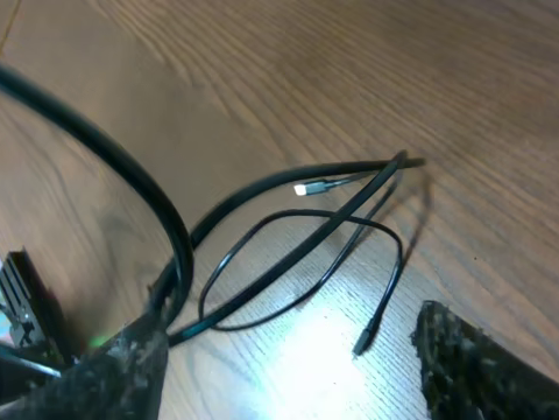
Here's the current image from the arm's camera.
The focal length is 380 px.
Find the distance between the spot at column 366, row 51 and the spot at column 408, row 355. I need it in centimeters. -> 25.3 cm.
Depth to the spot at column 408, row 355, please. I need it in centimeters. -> 28.9 cm.
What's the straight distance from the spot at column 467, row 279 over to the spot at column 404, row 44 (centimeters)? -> 19.3 cm.
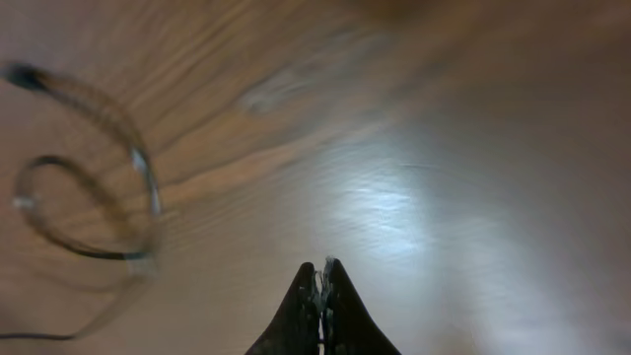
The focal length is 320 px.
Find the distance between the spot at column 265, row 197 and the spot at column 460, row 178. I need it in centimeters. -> 11.5 cm.
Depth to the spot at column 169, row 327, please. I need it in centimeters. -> 32.0 cm.
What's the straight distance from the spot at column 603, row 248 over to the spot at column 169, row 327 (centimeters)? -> 35.4 cm.
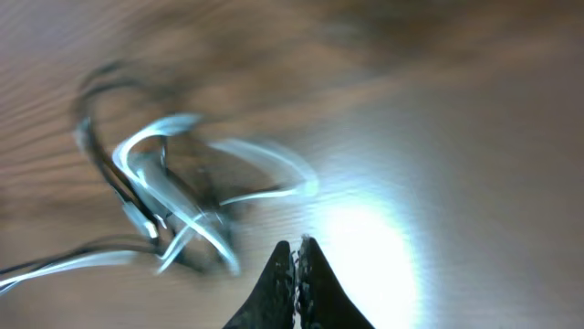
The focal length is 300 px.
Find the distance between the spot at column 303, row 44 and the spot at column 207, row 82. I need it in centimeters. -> 6.8 cm.
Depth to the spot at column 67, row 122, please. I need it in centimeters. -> 24.6 cm.
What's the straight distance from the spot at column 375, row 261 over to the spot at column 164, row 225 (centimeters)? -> 16.9 cm.
